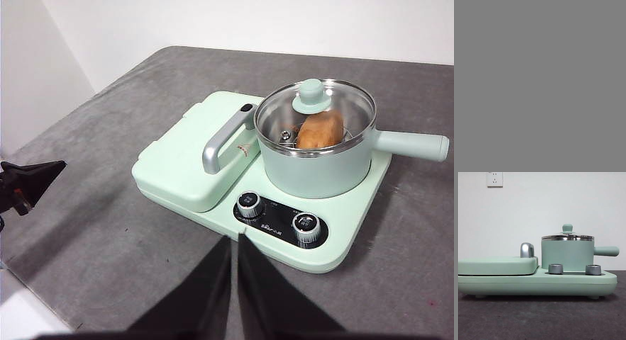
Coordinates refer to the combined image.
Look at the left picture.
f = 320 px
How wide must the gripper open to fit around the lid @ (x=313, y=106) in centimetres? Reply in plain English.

The width of the lid @ (x=313, y=106) is 10.0 centimeters.

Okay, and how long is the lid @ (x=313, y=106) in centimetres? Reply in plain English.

The longest visible dimension of the lid @ (x=313, y=106) is 15.4 centimeters.

